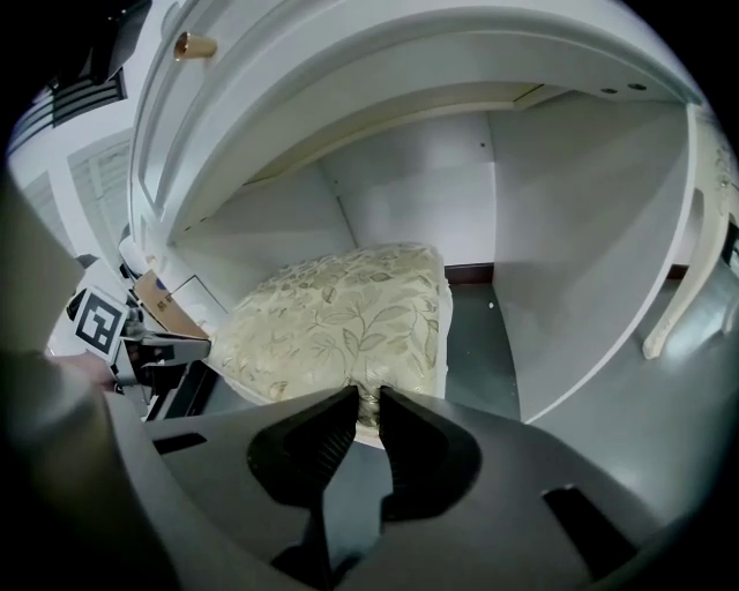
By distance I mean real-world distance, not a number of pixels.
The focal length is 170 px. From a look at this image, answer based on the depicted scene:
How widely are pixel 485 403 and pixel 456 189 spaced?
664 millimetres

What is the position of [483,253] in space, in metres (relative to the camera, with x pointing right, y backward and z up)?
(0.453, -0.611, 0.178)

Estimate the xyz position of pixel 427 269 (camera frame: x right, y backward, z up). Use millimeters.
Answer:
(57, -164, 28)

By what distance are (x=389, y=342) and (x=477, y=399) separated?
0.47m

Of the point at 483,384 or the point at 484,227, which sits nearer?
the point at 483,384

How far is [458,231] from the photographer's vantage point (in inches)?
23.36

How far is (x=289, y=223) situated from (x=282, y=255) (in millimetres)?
103

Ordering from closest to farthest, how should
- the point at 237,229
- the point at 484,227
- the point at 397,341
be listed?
1. the point at 397,341
2. the point at 237,229
3. the point at 484,227

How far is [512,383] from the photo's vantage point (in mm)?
384

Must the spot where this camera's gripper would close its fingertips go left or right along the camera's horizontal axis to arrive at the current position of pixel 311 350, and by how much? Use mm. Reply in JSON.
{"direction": "left", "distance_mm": 43}

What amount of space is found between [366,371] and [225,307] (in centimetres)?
35.3

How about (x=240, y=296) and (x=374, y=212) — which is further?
(x=374, y=212)

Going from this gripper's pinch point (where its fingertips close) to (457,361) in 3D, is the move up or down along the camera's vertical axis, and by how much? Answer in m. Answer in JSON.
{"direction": "down", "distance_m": 0.150}

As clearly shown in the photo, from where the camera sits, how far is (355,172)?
1.823 feet

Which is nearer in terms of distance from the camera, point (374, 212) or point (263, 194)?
point (263, 194)

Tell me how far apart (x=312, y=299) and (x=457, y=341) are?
21.26 inches

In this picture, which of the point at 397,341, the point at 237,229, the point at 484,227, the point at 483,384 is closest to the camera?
the point at 397,341

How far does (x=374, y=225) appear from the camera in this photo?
2.266ft

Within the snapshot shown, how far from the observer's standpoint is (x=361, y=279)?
18.0cm

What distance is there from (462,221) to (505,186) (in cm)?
20.1

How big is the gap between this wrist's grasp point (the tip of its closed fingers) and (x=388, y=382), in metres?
0.02

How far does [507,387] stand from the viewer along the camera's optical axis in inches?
15.13

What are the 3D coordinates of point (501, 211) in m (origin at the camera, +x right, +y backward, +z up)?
(0.424, -0.446, 0.276)

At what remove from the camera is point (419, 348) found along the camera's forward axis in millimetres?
121

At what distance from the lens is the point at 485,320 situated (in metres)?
0.56

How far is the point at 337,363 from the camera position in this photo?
13.0 cm

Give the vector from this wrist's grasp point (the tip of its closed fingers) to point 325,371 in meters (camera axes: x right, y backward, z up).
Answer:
(-0.028, -0.023, -0.005)
